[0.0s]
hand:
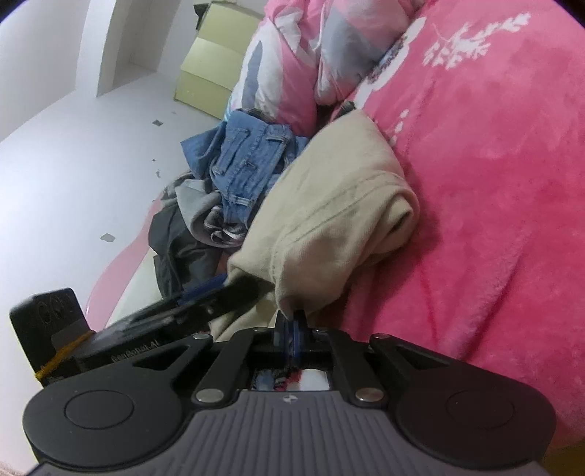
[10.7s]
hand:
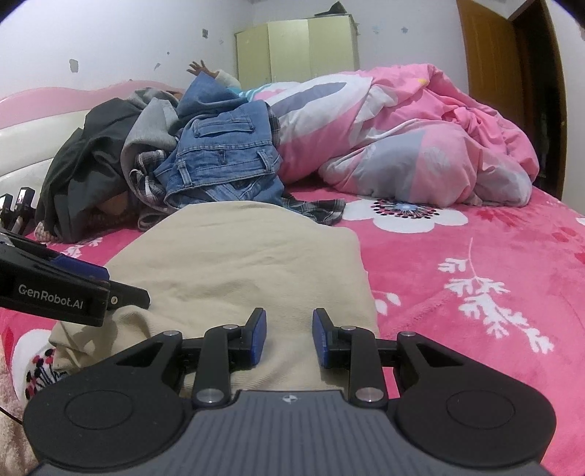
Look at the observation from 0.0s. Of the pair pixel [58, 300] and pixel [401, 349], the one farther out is pixel [58, 300].
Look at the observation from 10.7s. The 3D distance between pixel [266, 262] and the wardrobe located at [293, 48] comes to 238.3 cm.
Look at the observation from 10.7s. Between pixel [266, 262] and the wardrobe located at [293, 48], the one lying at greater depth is the wardrobe located at [293, 48].
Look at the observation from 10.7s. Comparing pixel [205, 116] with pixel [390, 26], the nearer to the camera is pixel [205, 116].
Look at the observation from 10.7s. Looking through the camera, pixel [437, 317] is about 18.9 cm away.
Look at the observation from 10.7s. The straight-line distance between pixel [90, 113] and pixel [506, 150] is 122.8 cm.
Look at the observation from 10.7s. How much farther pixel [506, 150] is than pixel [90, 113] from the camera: 26.4 cm.
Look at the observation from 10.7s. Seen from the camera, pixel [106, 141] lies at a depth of 41.0 cm.
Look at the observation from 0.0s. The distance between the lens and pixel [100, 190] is 144.2 cm.
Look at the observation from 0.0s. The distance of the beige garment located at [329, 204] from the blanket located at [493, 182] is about 7.5 cm.
